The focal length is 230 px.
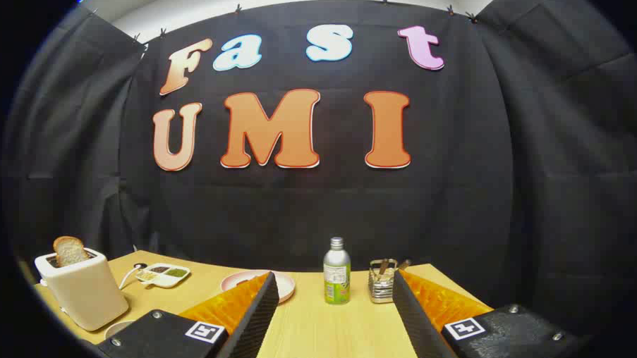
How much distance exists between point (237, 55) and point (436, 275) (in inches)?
47.55

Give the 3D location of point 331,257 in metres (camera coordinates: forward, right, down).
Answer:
(0.474, 0.027, 0.195)

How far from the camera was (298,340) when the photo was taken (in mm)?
341

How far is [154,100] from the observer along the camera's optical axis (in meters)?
0.88

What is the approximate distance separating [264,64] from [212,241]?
836 millimetres

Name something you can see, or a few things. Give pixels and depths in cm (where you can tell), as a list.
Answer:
- cream toaster (82, 287)
- small metal holder (383, 280): 47.3 cm
- green-labelled bottle (336, 272): 46.2 cm
- pink plate (283, 283): 58.5 cm
- small white divided dish (163, 275): 52.4 cm

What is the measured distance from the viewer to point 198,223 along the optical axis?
2.790ft

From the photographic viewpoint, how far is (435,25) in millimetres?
724

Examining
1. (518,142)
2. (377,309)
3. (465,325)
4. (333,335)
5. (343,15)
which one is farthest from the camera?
(343,15)

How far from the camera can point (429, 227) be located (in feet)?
2.42

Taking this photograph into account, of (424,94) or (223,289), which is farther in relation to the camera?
(424,94)

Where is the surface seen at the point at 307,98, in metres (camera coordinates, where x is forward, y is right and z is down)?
(0.774, -0.041, -0.327)

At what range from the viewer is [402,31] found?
741 mm

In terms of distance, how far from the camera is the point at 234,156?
32.03 inches

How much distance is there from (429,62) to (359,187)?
64.5cm

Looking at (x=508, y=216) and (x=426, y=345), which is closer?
(x=426, y=345)

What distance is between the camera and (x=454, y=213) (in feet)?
2.35

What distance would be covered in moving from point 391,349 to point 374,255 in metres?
0.48
